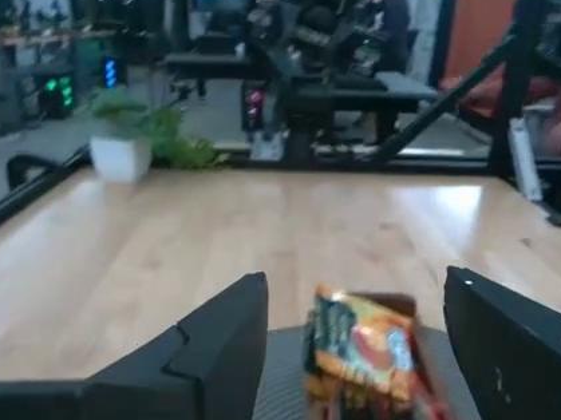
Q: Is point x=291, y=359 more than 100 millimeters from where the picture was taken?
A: yes
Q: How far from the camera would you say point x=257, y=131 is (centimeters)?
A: 82.0 centimeters
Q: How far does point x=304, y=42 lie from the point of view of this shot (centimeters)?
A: 54.2 centimeters
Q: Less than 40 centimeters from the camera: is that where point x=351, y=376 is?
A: yes
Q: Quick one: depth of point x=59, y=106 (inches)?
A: 185.0 inches
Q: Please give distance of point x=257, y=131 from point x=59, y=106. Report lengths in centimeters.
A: 459.1 centimeters
